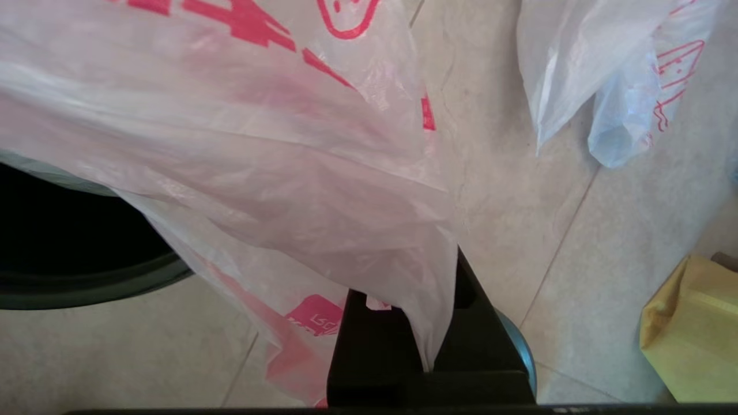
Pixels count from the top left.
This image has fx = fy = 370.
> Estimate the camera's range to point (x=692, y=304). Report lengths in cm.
Depth: 45.1 cm.
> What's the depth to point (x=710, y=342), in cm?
The camera is 42.5 cm from point (x=710, y=342).
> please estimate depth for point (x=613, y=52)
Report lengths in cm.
About 34.7 cm.
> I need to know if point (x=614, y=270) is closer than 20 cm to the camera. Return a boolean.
false
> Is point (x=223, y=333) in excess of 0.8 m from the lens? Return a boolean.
false
